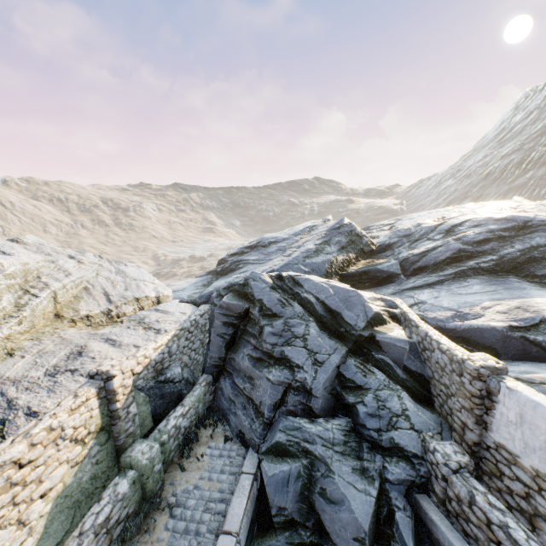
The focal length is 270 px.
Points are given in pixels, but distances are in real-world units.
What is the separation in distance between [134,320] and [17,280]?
4.98m

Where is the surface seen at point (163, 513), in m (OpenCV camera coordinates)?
(-2.55, 5.58, 6.35)

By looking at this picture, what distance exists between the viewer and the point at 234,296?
1084cm

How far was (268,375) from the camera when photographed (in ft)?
26.3

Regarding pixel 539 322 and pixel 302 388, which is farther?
pixel 539 322

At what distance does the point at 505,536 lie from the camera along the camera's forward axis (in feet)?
15.6

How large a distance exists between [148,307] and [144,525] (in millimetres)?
9640

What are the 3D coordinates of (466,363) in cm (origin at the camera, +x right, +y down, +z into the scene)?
(434, 202, 613)

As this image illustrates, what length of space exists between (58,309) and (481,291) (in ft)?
60.2

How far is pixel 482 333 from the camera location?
9.35 meters

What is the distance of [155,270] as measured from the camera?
3022 inches

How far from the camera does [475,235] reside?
1462 centimetres

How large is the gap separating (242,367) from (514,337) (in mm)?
8987

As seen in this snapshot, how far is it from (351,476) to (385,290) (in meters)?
9.39

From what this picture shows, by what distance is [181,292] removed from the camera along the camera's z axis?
56.9 ft

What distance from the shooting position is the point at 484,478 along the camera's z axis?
6.06 metres

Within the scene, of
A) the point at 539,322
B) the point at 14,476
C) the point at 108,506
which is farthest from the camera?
the point at 539,322

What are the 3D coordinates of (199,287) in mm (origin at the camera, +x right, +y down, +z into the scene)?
(-5047, 963, 18672)

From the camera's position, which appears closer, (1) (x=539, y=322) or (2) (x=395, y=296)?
(1) (x=539, y=322)

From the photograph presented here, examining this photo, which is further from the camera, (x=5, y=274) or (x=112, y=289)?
(x=112, y=289)

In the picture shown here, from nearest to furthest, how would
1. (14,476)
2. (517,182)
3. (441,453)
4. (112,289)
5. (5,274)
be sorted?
(14,476) → (441,453) → (5,274) → (112,289) → (517,182)

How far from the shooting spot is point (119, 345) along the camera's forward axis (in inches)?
378

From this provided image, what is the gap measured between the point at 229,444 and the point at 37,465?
15.6 feet
